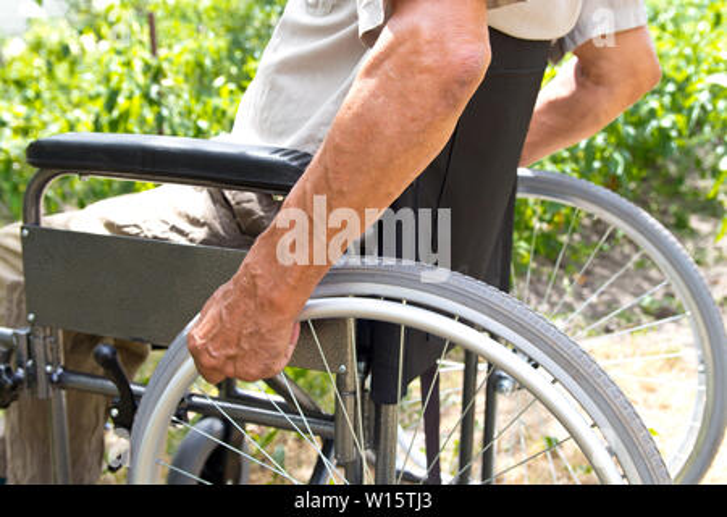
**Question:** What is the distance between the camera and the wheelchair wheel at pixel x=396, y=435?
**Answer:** 59.7in

